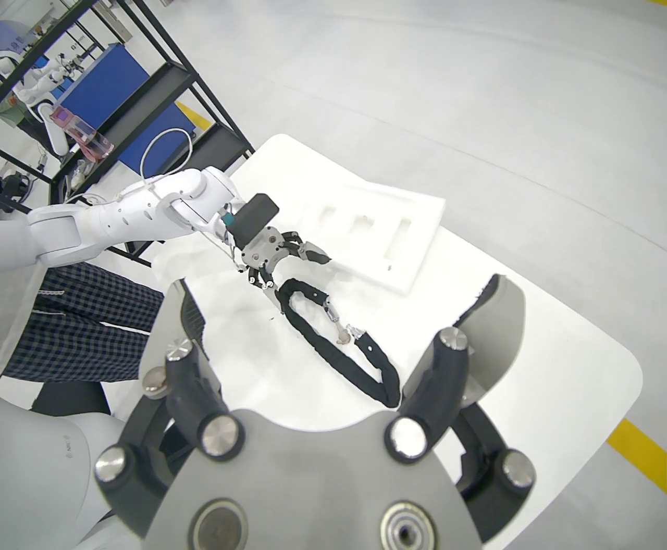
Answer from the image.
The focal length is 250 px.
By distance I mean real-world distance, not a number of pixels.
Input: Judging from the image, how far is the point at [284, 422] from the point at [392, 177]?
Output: 1.170 m
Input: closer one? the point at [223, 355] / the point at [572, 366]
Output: The point at [572, 366]
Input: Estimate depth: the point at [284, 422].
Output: 0.467 m
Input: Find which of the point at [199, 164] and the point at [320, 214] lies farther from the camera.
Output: The point at [199, 164]
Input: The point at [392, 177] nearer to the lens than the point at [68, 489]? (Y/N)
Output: N
